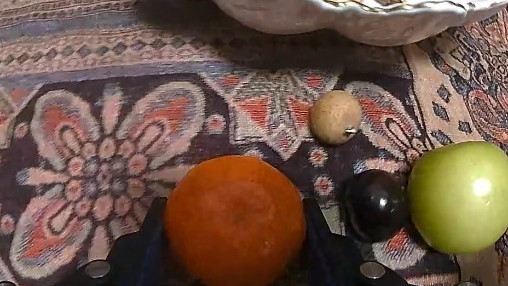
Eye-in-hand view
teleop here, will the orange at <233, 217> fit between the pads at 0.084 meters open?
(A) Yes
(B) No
(A)
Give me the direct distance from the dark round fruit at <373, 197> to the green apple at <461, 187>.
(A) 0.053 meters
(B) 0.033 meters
(B)
